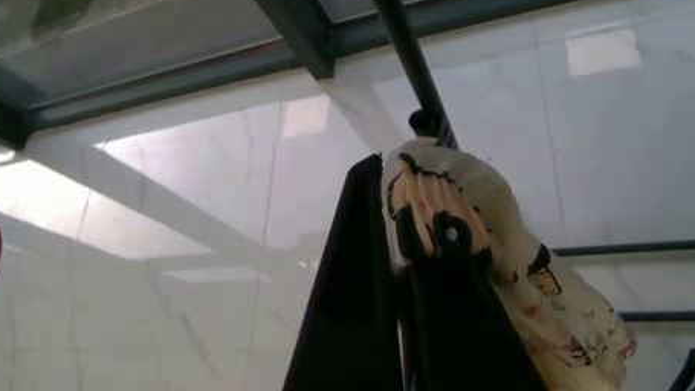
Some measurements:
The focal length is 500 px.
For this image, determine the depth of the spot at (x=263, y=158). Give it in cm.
146 centimeters.

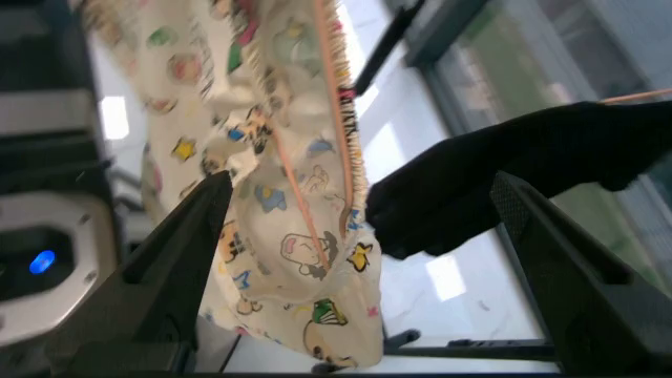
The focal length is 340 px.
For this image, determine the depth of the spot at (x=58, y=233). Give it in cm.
36 centimeters.

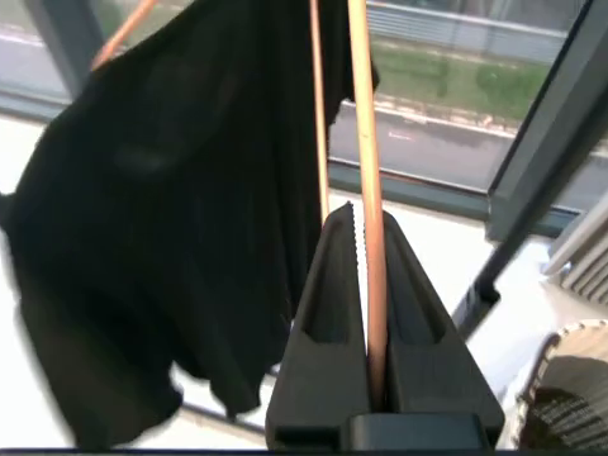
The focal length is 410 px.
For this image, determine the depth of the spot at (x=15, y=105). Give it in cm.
163 centimeters.

